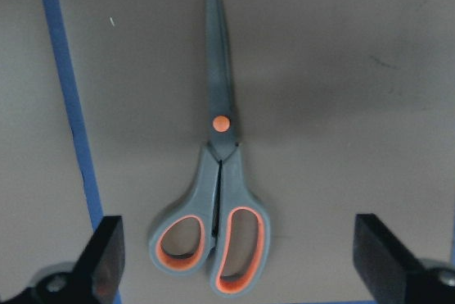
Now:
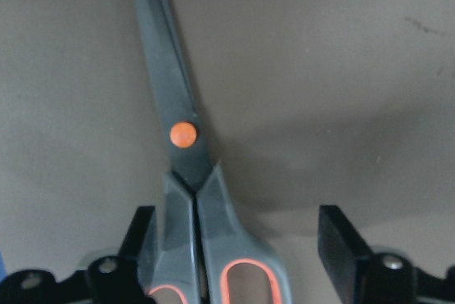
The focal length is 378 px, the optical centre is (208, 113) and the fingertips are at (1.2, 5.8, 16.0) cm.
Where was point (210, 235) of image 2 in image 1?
[226, 190]
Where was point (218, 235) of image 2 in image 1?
[231, 190]
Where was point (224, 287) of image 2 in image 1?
[229, 222]
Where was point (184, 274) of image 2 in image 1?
[205, 210]
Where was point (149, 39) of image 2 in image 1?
[210, 64]
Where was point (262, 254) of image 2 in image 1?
[256, 205]
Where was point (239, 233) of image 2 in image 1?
[245, 191]
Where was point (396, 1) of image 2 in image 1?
[363, 45]
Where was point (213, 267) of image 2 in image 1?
[225, 209]
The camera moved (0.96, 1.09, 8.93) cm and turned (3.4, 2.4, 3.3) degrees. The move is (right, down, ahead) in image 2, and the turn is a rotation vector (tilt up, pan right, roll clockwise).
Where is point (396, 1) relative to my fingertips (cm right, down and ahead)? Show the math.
Same point in image 1: (363, 45)
Lens distortion: small
With the camera's turn undone = (363, 45) rotated by (-3.4, -2.4, -3.3) degrees = (340, 61)
Disparity in y = 61 - 1 = 60 px
Pixels from centre = 61 - 113 = -52 px
Depth = (focal length * move down - pixels from centre * move ahead) / disparity = (378 * 1.09 - (-52) * 8.93) / 60 = (412.02 - (-464.36)) / 60 = 876.38 / 60 = 14.6 cm
Right of the camera = (x - centre x) * depth / focal length = (396 - 208) * 14.6 / 378 = 7.3 cm
Down from the camera = (y - centre y) * depth / focal length = (1 - 113) * 14.6 / 378 = -4.3 cm
Offset = (right, down, depth) - fingertips = (7.3, -4.3, 14.6) - (1.2, 5.8, 16.0) = (6.1, -10.1, -1.4) cm
Between the fingers? no
